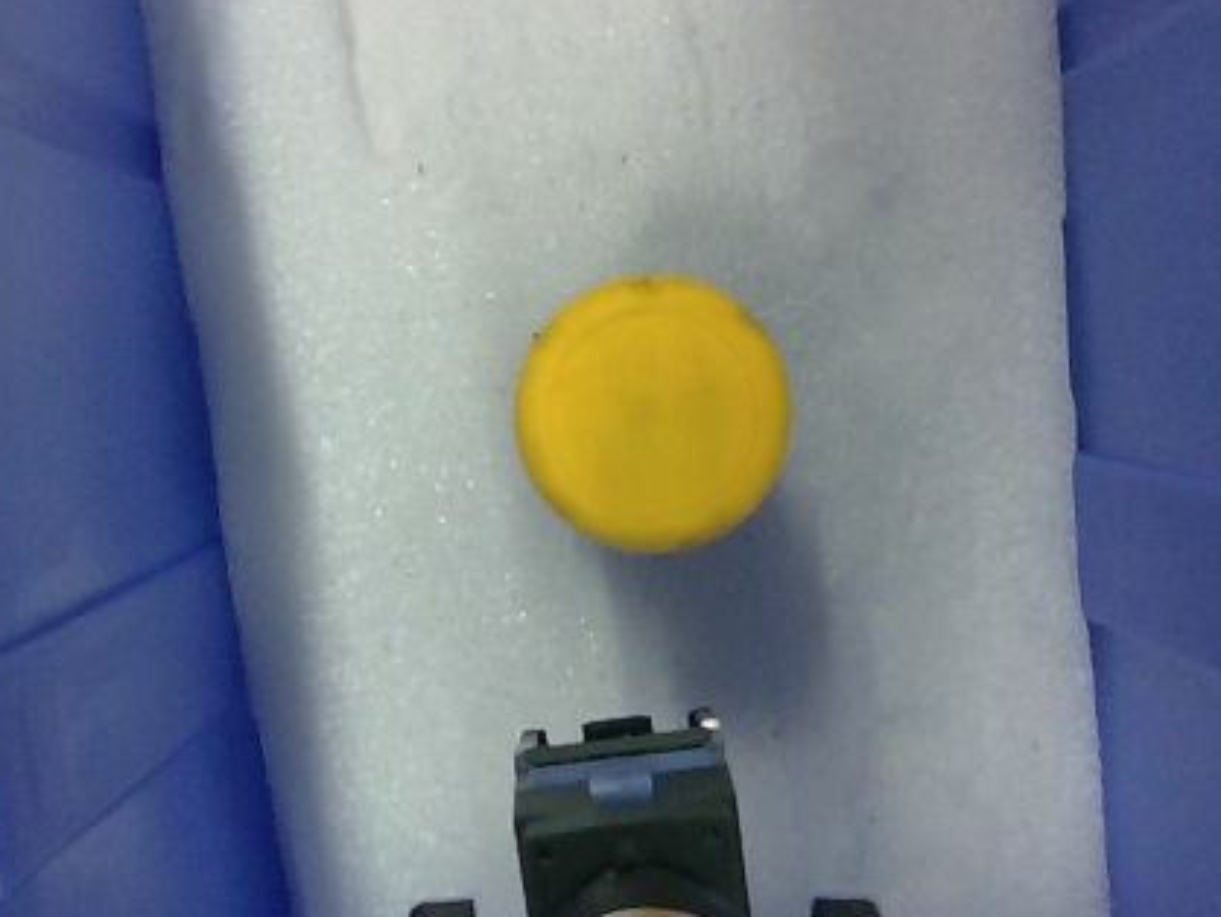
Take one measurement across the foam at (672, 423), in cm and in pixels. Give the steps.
Physical size: about 16.7 cm
Opposite edges: (217, 451), (1071, 400)
Size in pixels = sqrt((1071 - 217)^2 + (451 - 400)^2) = 856 px
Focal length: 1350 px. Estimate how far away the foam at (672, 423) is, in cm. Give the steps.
Depth = focal length * physical size / size in pixels = 1350 * 16.7 / 856 = 26.3 cm
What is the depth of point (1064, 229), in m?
0.259
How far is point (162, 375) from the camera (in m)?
0.251
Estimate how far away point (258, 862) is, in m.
0.275
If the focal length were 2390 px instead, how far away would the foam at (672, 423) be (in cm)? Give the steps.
Depth = focal length * physical size / size in pixels = 2390 * 16.7 / 856 = 46.6 cm
